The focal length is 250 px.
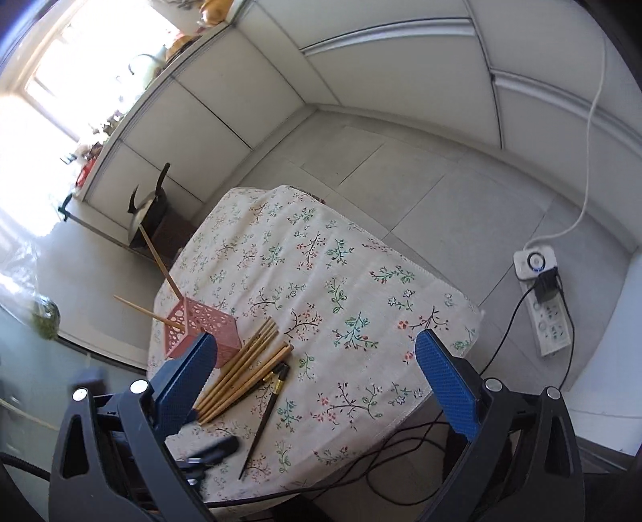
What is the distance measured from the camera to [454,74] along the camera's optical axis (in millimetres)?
345

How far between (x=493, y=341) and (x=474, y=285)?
12.6 centimetres

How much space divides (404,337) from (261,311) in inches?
8.39

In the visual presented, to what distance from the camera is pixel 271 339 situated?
1.060ft

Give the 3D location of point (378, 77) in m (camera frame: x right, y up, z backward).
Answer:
(0.184, 0.558, -0.562)

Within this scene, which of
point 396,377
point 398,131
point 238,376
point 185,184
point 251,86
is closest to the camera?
point 396,377

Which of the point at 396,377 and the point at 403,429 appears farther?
the point at 403,429

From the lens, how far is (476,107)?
0.379 m

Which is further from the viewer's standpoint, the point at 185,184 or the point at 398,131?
the point at 185,184

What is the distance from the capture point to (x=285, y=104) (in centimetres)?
113.9

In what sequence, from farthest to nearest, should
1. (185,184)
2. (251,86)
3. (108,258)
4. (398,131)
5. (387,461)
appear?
(185,184) > (251,86) > (108,258) > (398,131) > (387,461)

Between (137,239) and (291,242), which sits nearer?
(291,242)

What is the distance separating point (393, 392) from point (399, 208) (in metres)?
0.524

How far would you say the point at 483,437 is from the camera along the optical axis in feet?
0.137

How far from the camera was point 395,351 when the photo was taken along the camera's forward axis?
0.745 feet

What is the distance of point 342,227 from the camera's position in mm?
351

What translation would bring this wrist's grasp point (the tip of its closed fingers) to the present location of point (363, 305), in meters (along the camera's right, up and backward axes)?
(0.051, -0.008, -0.142)

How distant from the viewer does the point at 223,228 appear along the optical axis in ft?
1.792

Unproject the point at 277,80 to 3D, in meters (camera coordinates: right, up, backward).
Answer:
(-0.210, 0.978, -1.029)

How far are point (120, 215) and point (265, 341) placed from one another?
128.6 cm

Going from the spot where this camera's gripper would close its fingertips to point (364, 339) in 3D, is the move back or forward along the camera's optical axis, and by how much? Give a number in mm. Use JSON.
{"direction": "forward", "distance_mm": 122}

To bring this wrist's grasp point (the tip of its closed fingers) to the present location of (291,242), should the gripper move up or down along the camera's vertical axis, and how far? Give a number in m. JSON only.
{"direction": "up", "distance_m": 0.073}

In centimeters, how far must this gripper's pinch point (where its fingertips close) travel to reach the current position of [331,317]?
16.5

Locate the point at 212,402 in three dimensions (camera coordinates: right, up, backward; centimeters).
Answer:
(-16.8, -22.0, -32.9)

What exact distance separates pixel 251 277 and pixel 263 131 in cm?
110.2

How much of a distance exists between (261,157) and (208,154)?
30.5 centimetres

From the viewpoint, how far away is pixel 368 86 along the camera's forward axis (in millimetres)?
640
